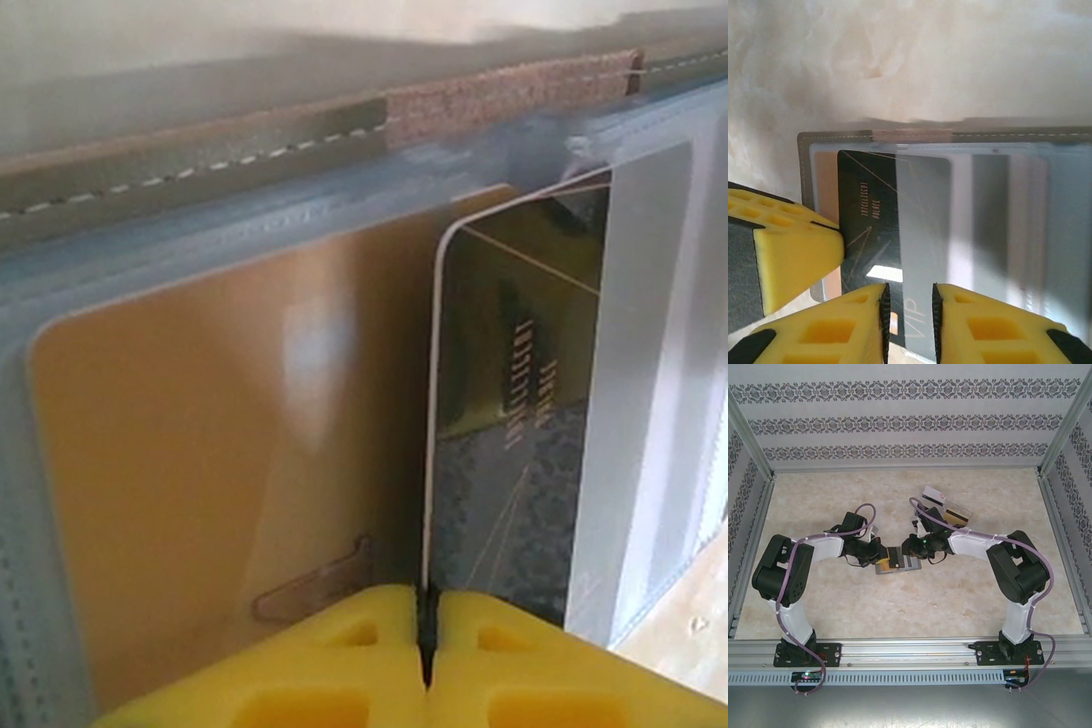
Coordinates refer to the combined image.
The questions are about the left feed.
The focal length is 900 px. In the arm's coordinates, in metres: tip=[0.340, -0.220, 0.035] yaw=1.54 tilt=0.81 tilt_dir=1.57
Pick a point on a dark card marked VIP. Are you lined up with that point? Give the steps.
Dark card marked VIP: pixel (505, 419)
Going straight down, the gripper lands at: (368, 595)
Offset right in the image: about 0.015 m
Offset up in the image: about 0.018 m
Image right, in the arm's axes = (cos(yaw), sin(yaw)) = (cos(1.54), sin(1.54)) = (0.031, 1.000)
Image up, in the arm's axes = (-sin(yaw), cos(yaw)) = (-1.000, 0.031)
Move = offset right * image right + offset up * image up = 0.015 * (0.031, 1.000) + 0.018 * (-1.000, 0.031) = (-0.018, 0.016) m
New position = tip + move = (0.340, -0.220) + (-0.018, 0.016) = (0.322, -0.204) m
Distance to move = sqrt((-0.018)^2 + 0.016^2) = 0.024 m
Lined up (within 0.02 m)? 0.024 >= 0.02, so no
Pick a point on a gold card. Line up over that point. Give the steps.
Gold card: pixel (207, 442)
Going straight down, the gripper lands at: (368, 595)
Offset right in the image: about -0.018 m
Offset up in the image: about 0.027 m
Image right, in the arm's axes = (cos(yaw), sin(yaw)) = (cos(1.54), sin(1.54)) = (0.031, 1.000)
Image up, in the arm's axes = (-sin(yaw), cos(yaw)) = (-1.000, 0.031)
Move = offset right * image right + offset up * image up = -0.018 * (0.031, 1.000) + 0.027 * (-1.000, 0.031) = (-0.028, -0.017) m
New position = tip + move = (0.340, -0.220) + (-0.028, -0.017) = (0.312, -0.237) m
Distance to move = sqrt((-0.028)^2 + (-0.017)^2) = 0.033 m
Lined up before the move (within 0.02 m)? 0.033 >= 0.02, so no
